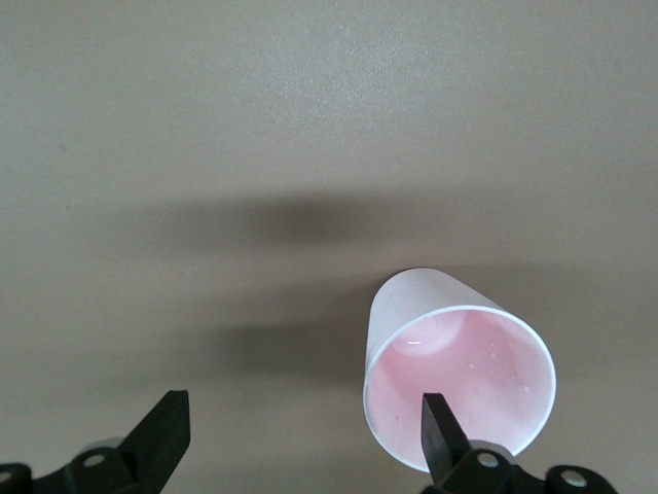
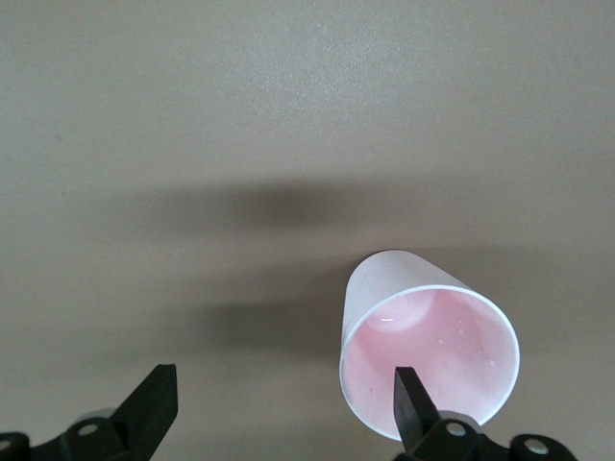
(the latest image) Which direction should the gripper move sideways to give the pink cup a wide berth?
left

